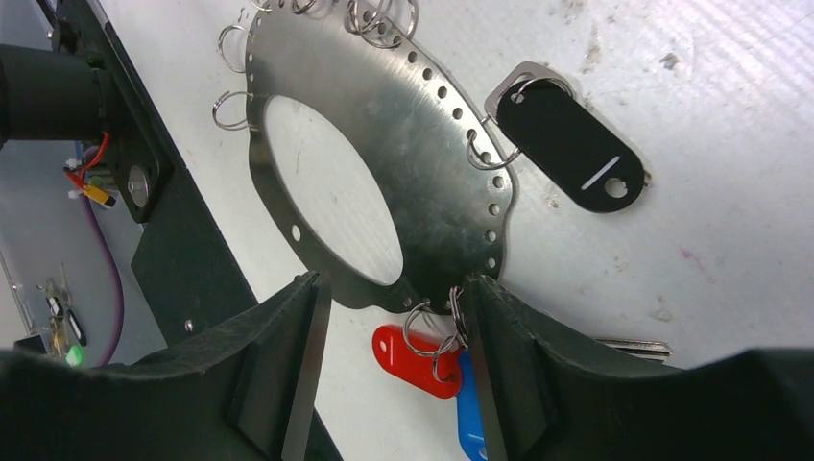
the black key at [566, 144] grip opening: 2.1 cm
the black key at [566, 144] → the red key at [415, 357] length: 10.1 cm
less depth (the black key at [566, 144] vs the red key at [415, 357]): the black key
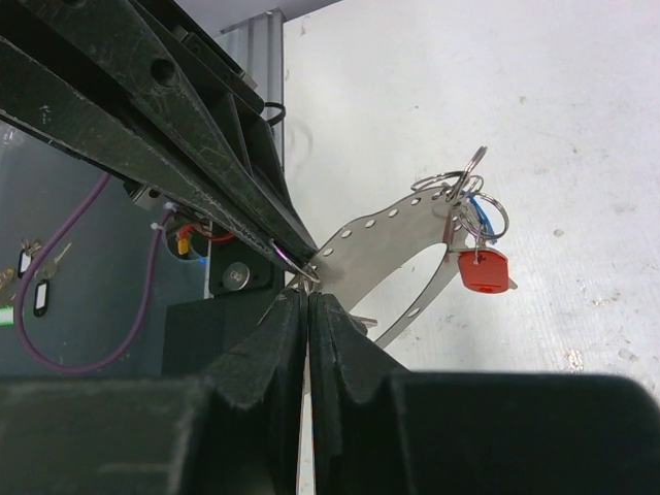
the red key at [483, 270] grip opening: 2.1 cm
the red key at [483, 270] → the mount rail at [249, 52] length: 49.5 cm
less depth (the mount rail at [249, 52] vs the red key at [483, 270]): the red key
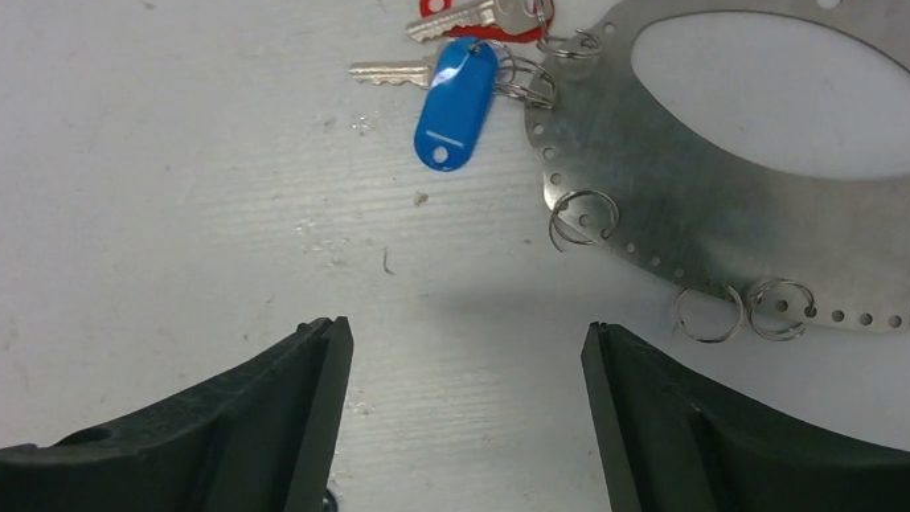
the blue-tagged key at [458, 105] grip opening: 2.3 cm
